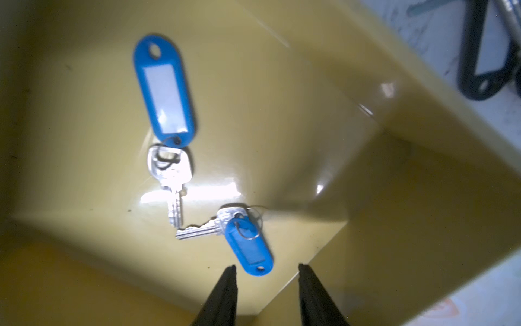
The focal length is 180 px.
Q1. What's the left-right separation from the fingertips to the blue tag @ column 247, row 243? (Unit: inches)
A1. 0.5 in to the left

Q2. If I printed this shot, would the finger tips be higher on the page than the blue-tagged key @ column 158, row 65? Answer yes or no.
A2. no

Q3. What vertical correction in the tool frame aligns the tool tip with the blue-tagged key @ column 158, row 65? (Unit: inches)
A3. 3.6 in up

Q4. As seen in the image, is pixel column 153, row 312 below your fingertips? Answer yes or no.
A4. yes

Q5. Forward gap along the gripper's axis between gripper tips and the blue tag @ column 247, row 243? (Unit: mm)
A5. 27 mm

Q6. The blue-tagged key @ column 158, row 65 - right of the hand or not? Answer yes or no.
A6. no

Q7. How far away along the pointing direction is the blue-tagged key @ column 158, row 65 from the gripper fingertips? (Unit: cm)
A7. 3.4 cm

